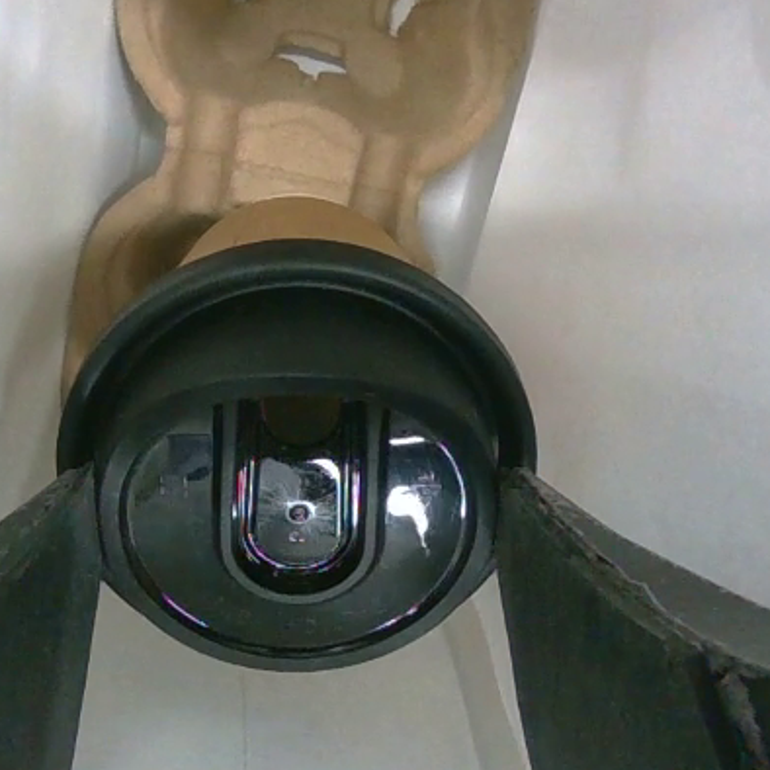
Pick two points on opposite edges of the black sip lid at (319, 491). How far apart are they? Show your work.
Physical size ≈ 7.9 cm
Edge pixels: (216, 254), (387, 649)
Size in pixels = √((387 - 216)² + (649 - 254)²) = 430 px
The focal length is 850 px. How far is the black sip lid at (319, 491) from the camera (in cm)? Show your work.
Distance from the camera = focal length × physical size / size in pixels = 850 × 7.9 / 430 = 15.6 cm
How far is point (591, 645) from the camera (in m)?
0.098
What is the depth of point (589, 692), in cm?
10.0
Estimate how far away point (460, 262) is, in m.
0.254
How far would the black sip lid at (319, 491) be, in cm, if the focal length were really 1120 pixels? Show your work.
Distance from the camera = focal length × physical size / size in pixels = 1120 × 7.9 / 430 = 20.6 cm
